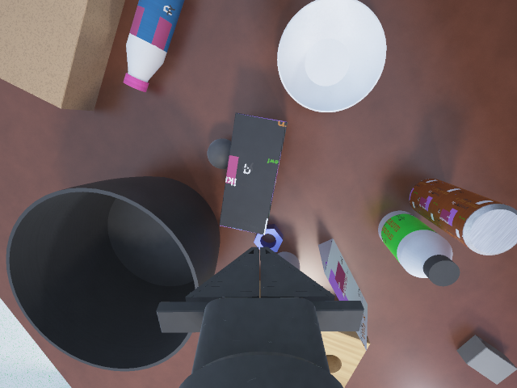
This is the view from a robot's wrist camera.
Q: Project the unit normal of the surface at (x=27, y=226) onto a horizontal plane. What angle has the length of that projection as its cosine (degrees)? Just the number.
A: 1
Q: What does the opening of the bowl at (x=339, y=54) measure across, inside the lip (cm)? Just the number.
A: 12.5
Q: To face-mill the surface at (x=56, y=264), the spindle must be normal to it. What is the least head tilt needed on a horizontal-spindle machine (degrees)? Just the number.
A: 4
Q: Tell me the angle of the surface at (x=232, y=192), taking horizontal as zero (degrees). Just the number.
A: 0
